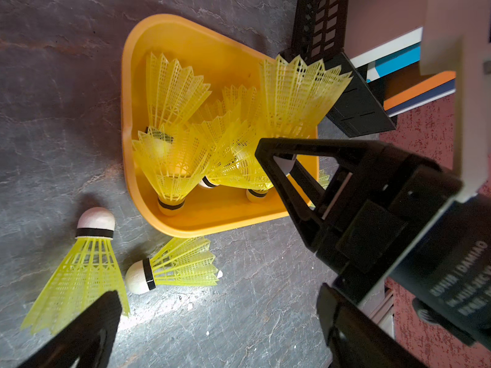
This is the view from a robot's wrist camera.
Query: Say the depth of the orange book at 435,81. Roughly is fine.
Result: 32 cm
